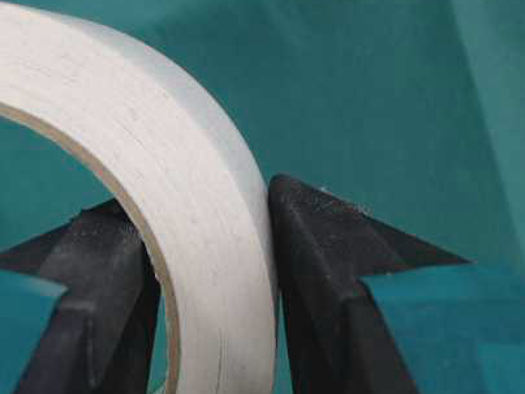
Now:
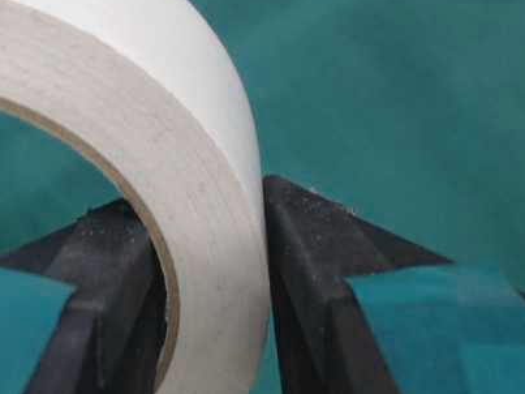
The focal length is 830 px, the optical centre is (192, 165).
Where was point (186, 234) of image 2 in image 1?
moved
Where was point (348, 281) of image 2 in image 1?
on the gripper
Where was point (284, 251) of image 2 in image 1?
on the gripper
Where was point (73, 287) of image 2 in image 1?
on the gripper
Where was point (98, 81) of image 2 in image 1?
moved
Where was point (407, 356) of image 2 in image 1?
on the gripper
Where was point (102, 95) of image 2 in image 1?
moved
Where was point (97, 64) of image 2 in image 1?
moved
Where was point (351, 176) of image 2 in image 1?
out of view
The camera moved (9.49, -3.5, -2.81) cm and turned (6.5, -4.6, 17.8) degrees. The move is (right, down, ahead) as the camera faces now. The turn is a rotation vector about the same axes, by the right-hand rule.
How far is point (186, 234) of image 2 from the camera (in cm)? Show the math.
Same point in image 1: it moved, so can't triangulate
Depth ≈ 11.9 cm
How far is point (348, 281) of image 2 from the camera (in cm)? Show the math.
Same point in image 1: it moves with the camera, so can't triangulate
Depth ≈ 9.3 cm
